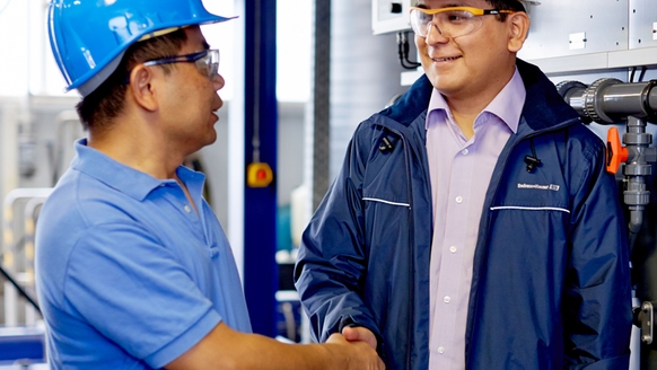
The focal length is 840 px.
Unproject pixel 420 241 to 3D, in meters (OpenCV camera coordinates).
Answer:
(0.18, 0.11, 1.60)

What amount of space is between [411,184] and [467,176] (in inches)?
4.5

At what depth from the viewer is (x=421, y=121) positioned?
171 centimetres

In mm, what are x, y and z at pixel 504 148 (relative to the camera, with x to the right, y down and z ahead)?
(335, -70, 1594)

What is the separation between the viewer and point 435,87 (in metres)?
1.67

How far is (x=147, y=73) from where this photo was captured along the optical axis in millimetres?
1220

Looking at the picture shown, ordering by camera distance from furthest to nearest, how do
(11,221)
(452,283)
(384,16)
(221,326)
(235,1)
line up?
1. (11,221)
2. (235,1)
3. (384,16)
4. (452,283)
5. (221,326)

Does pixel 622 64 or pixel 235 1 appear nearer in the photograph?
pixel 622 64

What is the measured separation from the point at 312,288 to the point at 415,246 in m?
0.24

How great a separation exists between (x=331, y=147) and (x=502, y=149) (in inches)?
75.9

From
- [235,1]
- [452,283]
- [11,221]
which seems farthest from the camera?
[11,221]

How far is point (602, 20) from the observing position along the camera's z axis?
1961 millimetres

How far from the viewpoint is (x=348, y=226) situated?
1.72 metres

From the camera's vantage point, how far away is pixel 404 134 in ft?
5.49

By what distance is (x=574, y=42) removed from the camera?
6.80 feet

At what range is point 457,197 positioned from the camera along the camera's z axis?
1.62 meters

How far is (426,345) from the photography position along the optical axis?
5.23ft

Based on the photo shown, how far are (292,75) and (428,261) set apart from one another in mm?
4494

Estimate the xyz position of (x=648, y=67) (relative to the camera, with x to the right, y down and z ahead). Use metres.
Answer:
(0.68, -0.25, 1.78)

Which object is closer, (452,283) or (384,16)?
(452,283)

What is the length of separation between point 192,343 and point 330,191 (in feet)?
2.50

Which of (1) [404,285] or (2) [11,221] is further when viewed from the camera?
(2) [11,221]

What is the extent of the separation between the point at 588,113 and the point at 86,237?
120 centimetres
